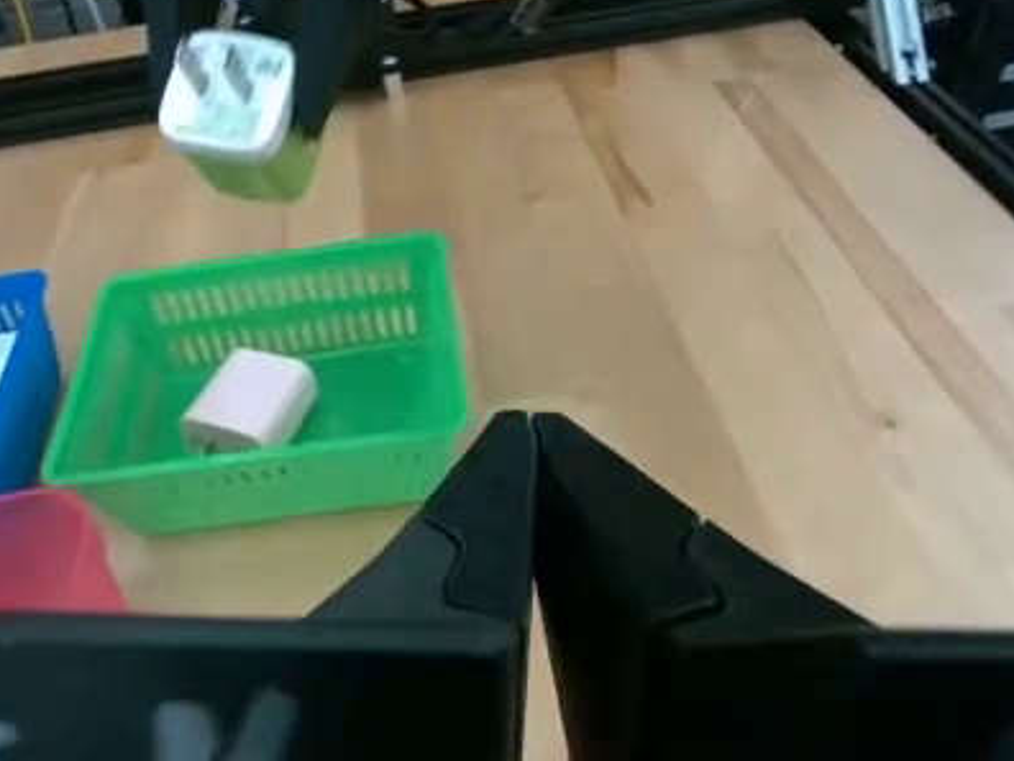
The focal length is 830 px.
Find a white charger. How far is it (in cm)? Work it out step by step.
Location: (247, 395)
Edge pixels: (193, 400), (313, 400)
Span in the image = 313 − 193 = 120 px
Physical span ≈ 5.0 cm
Depth = focal length × physical span / span in the image = 830 × 5.0 / 120 = 34.6 cm
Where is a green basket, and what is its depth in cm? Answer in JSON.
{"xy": [372, 313], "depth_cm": 38.4}
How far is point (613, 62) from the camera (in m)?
0.58
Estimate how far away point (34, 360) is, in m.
0.37
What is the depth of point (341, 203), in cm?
49.1
